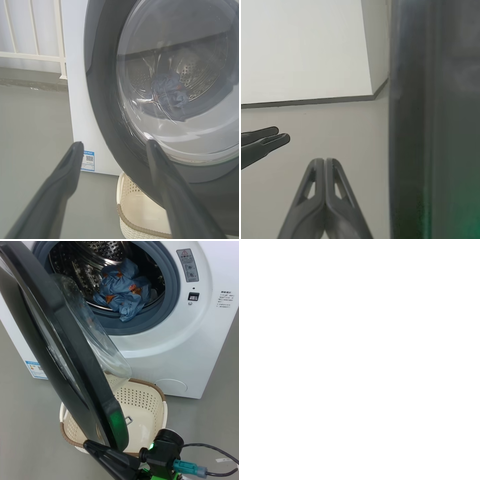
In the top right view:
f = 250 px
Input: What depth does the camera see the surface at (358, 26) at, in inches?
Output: 61.5 inches.
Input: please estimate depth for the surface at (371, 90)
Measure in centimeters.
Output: 180.3 centimeters.
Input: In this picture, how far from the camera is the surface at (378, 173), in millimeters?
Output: 982 millimeters.
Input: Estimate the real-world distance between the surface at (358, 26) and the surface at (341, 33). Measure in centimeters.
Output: 10.7 centimeters.
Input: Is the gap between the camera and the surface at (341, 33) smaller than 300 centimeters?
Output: Yes.
